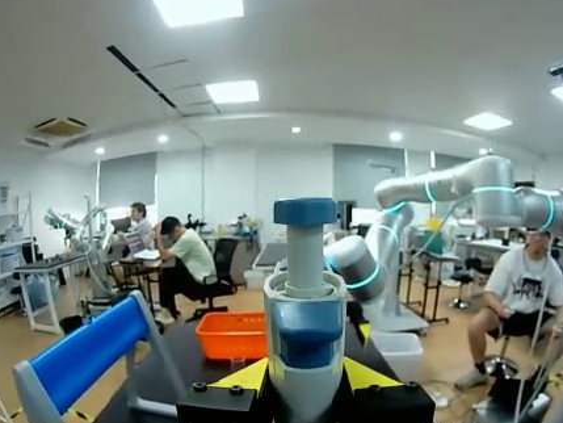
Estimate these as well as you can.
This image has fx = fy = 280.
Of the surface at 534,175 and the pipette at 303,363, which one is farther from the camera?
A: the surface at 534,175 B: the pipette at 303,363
A
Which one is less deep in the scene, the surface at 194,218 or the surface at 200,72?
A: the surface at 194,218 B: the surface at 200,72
B
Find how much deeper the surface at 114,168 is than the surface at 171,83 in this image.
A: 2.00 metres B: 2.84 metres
B
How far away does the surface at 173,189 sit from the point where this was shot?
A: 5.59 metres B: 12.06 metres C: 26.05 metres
A
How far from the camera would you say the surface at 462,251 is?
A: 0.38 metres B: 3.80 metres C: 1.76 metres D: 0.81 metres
B
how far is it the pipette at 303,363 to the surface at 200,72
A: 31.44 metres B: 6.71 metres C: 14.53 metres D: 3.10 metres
D
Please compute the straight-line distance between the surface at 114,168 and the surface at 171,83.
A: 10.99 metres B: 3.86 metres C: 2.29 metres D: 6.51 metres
B
